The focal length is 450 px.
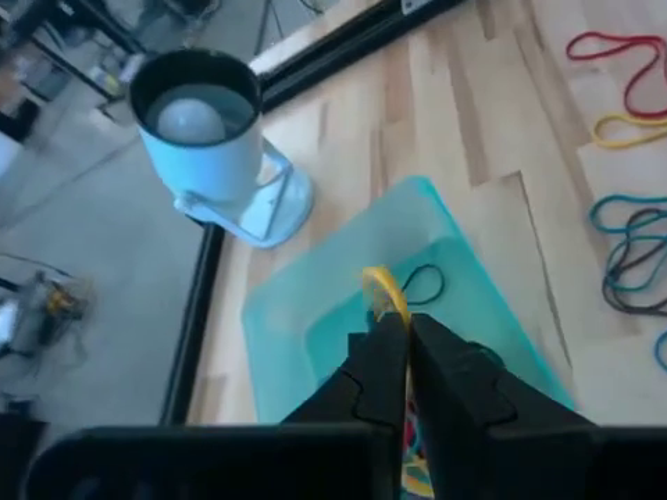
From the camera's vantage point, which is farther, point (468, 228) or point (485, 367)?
point (468, 228)

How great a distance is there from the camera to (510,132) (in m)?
0.384

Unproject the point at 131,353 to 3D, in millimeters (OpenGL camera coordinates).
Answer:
(-959, -494, -2207)

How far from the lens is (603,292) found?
0.900ft

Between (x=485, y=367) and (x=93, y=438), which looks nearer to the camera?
(x=93, y=438)

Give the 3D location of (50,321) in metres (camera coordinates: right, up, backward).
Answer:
(-1.710, -0.436, -2.840)

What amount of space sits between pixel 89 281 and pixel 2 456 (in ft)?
3.359

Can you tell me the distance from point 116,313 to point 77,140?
272.8 cm

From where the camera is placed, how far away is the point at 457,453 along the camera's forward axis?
0.067m

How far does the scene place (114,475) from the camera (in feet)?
0.120

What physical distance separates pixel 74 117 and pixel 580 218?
5620mm

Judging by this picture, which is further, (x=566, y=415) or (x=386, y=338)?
(x=386, y=338)

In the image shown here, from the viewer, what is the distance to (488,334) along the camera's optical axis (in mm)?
309

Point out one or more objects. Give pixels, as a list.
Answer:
- yellow rubber band (384, 290)

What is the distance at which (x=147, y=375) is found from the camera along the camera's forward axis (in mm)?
2048

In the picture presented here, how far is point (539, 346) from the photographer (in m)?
0.284

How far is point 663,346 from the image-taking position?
9.50 inches

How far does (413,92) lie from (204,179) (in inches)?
9.61
